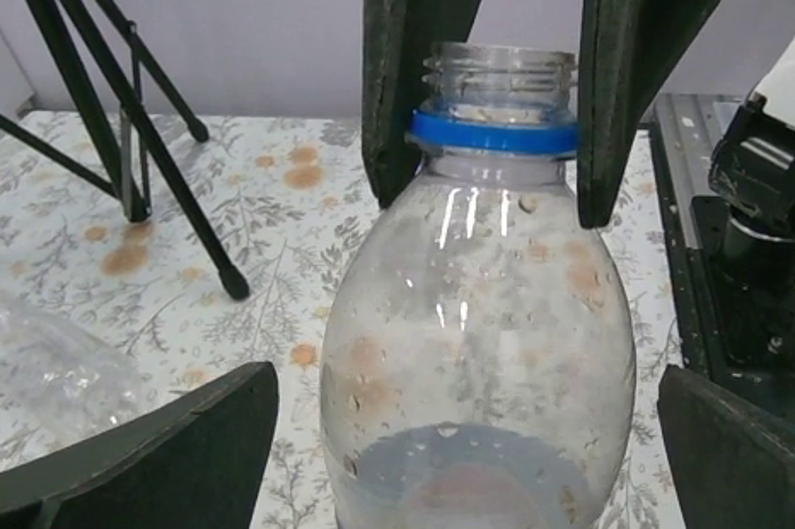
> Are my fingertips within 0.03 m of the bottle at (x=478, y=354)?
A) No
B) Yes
A
